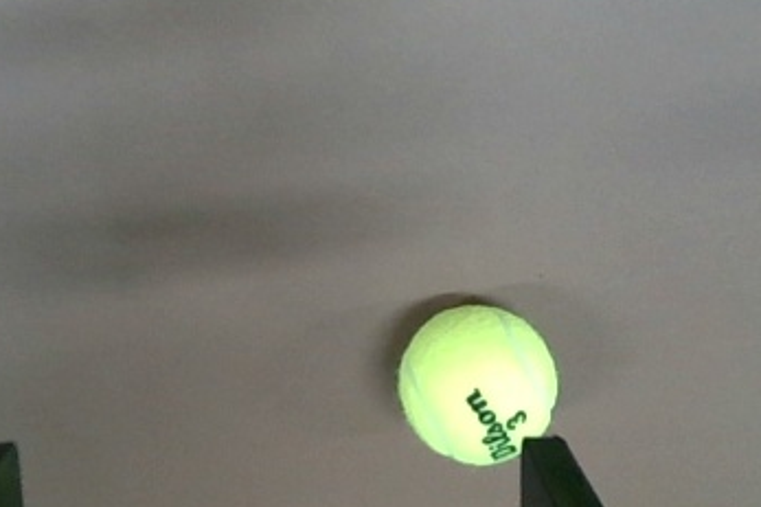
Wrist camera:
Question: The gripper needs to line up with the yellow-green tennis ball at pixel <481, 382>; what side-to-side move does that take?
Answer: right by 7.5 centimetres

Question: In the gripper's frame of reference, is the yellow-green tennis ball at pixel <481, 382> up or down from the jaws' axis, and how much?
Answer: down by 5.7 centimetres

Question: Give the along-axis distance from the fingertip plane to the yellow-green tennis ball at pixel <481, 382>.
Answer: about 17.5 centimetres

